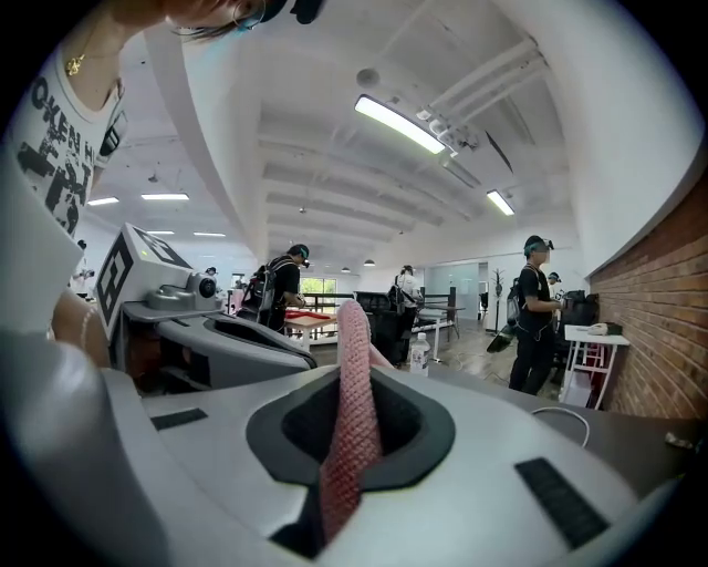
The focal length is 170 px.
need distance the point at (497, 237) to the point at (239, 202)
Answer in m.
Looks like 6.18 m.

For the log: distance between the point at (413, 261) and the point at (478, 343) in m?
Straight line: 3.24 m.

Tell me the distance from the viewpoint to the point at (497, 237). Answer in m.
Approximately 3.89 m.

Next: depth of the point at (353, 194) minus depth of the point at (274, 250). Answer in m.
-1.59 m, approximately.

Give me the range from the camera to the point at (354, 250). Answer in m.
Approximately 5.66 m.

